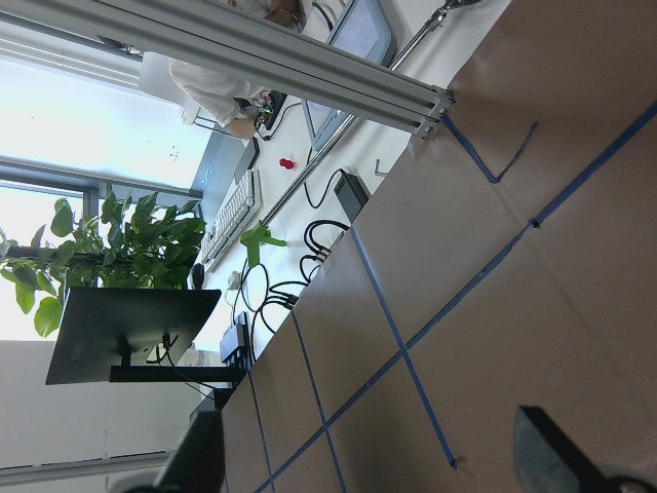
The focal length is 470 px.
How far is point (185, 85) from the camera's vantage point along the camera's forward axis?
1.610 m

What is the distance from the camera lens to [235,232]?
4.622 feet

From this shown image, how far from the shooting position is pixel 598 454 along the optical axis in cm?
42.4

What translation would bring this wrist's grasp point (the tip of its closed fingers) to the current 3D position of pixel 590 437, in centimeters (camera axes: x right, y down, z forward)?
(22.4, 11.6, 27.2)

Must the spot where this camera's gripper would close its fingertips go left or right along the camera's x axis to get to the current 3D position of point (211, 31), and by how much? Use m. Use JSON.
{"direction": "left", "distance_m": 0.131}

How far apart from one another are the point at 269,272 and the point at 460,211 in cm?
69.5

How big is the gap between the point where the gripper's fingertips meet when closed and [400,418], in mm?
525

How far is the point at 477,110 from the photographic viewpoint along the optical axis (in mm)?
588

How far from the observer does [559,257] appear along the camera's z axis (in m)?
0.476

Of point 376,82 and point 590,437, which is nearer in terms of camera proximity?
point 590,437

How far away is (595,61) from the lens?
0.467 meters

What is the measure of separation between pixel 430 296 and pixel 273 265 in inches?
24.80

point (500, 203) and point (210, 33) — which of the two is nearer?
point (210, 33)

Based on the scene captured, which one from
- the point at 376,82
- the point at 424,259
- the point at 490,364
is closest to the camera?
the point at 490,364

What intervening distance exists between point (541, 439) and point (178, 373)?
1.213 metres

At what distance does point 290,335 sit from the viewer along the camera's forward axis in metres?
0.942

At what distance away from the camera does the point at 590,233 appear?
453 millimetres

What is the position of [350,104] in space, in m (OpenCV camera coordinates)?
(0.020, -0.169, 0.575)

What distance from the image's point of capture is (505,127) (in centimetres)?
55.0

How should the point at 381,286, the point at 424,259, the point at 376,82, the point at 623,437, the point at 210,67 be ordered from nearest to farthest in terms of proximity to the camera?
the point at 623,437
the point at 210,67
the point at 376,82
the point at 424,259
the point at 381,286

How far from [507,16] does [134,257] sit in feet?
9.182

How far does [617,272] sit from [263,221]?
2.483 ft

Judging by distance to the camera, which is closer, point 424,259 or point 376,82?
point 376,82

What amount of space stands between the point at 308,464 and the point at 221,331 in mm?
675

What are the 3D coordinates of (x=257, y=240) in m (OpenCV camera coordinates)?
(-0.178, -0.007, 1.096)

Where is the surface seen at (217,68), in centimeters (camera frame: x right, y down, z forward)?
(-12.2, -18.3, 49.4)

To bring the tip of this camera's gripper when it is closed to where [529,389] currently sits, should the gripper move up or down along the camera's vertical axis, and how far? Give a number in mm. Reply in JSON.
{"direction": "down", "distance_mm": 91}
